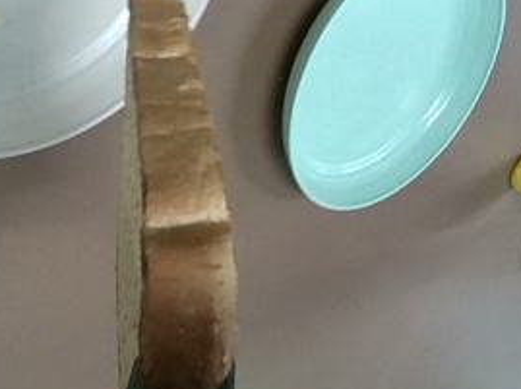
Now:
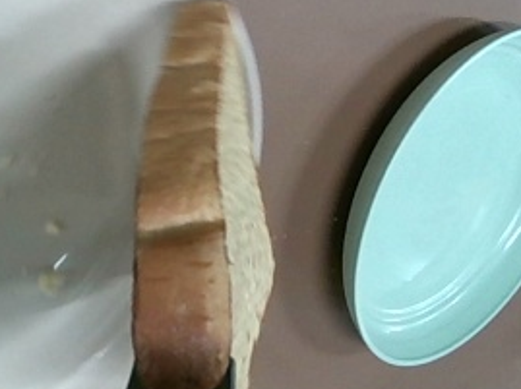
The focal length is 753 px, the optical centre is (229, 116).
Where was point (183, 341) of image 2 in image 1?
moved
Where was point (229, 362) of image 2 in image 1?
on the gripper
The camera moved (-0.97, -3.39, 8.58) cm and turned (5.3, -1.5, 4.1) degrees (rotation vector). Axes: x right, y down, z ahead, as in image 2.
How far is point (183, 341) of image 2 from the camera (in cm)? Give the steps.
Match in image 1: it moved, so can't triangulate
Depth by eye ≈ 13.4 cm
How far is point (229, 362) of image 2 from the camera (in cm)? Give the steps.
Match in image 1: it moves with the camera, so can't triangulate
Depth by eye ≈ 14.3 cm
